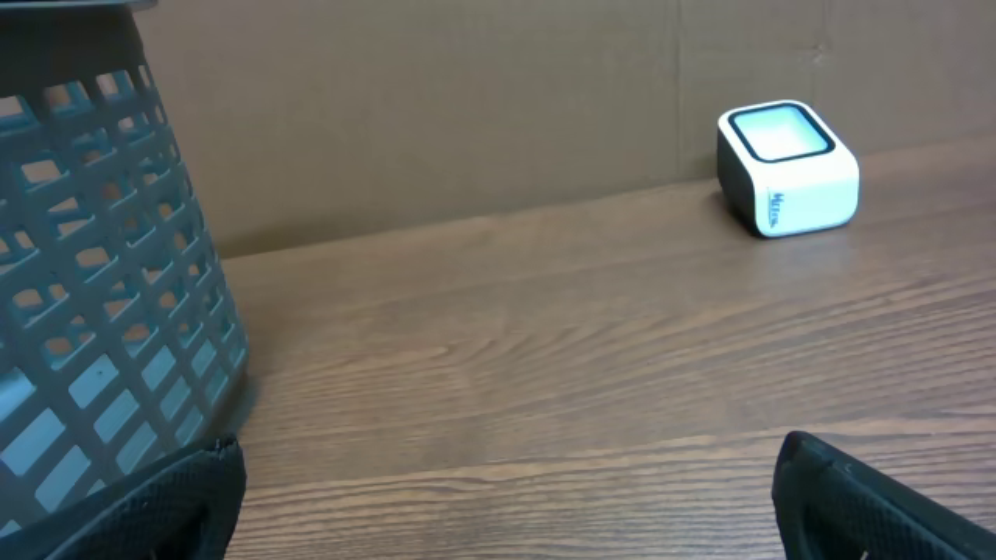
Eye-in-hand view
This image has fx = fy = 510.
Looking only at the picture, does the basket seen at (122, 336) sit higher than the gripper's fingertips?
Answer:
yes
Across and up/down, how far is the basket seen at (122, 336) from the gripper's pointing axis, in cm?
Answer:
19 cm to the left, 6 cm down
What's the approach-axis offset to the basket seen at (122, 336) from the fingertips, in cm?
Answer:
approx. 14 cm
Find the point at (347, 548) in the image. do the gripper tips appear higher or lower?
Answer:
higher
